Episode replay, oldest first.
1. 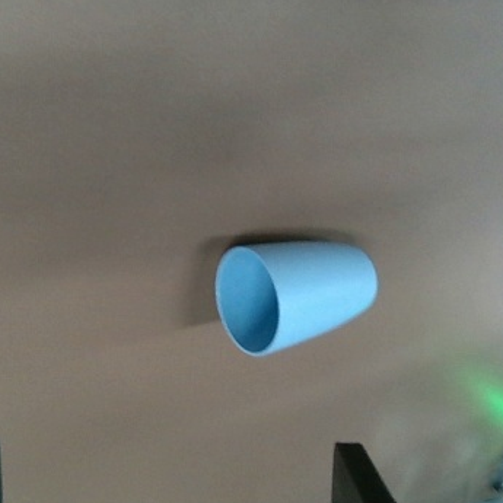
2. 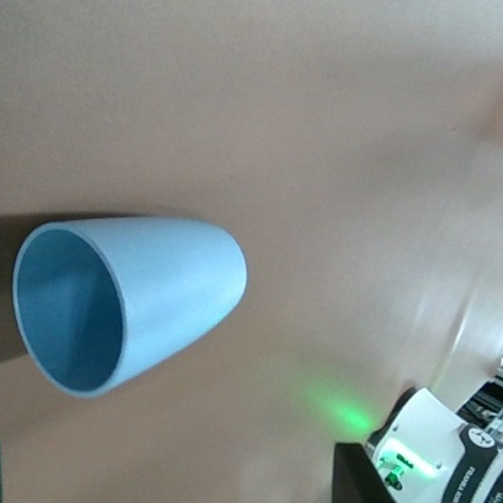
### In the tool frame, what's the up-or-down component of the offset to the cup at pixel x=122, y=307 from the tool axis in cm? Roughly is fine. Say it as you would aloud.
up four centimetres

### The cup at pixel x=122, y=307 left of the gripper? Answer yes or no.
yes

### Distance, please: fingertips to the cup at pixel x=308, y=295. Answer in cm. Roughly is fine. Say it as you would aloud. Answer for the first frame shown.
twenty-four centimetres

